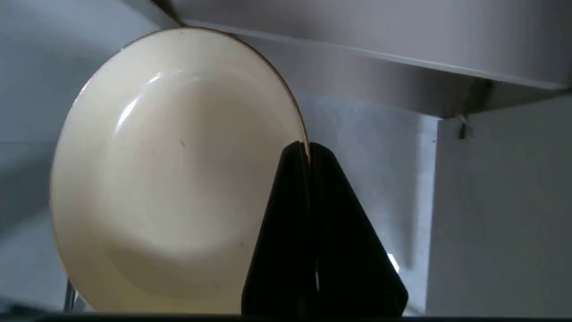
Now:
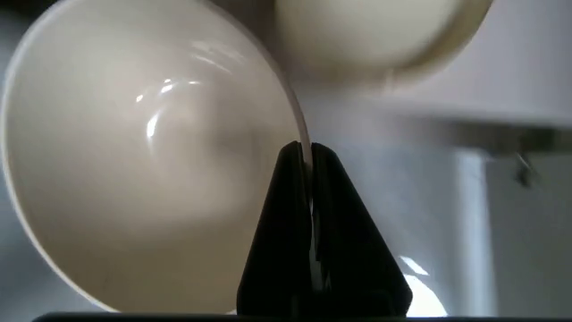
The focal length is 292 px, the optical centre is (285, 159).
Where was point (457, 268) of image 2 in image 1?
[407, 215]
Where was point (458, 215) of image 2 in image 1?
[414, 171]
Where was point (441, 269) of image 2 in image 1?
[398, 217]
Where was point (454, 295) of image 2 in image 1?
[407, 239]
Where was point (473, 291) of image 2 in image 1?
[418, 234]
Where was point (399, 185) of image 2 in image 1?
[367, 143]
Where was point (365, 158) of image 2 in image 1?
[341, 117]
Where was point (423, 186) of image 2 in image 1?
[387, 145]
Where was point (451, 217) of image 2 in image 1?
[408, 173]
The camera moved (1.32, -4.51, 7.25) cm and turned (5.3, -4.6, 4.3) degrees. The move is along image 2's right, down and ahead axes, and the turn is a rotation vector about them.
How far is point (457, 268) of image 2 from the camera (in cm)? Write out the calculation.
Match in image 1: (407, 215)
Lens distortion: small
With the camera's turn undone = (407, 215) rotated by (-5.3, 4.6, -4.3) degrees = (444, 235)
Parallax in y = 235 - 268 = -33 px
Pixels from centre = 235 - 159 = 76 px
Depth = (focal length * move down - pixels from centre * move ahead) / parallax = (292 * (-4.51) - 76 * 7.25) / (-33) = (-1316.92 - 551) / (-33) = -1867.92 / (-33) = 56.6 cm
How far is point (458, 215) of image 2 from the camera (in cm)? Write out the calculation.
Match in image 1: (414, 171)
Lens distortion: small
With the camera's turn undone = (414, 171) rotated by (-5.3, 4.6, -4.3) degrees = (446, 188)
Parallax in y = 188 - 215 = -27 px
Pixels from centre = 188 - 159 = 29 px
Depth = (focal length * move down - pixels from centre * move ahead) / parallax = (292 * (-4.51) - 29 * 7.25) / (-27) = (-1316.92 - 210.25) / (-27) = -1527.17 / (-27) = 56.6 cm
